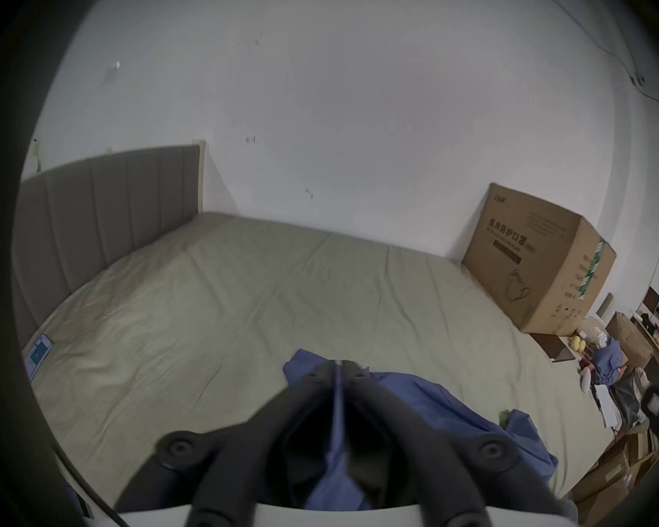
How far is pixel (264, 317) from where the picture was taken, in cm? 47.7 centimetres
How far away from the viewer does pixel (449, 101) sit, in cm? 75.4 centimetres
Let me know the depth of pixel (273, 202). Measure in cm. 104.9 centimetres
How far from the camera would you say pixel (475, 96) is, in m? 0.711 metres
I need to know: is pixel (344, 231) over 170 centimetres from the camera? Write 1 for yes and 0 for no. 0
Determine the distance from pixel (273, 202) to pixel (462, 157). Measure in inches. 38.9 inches
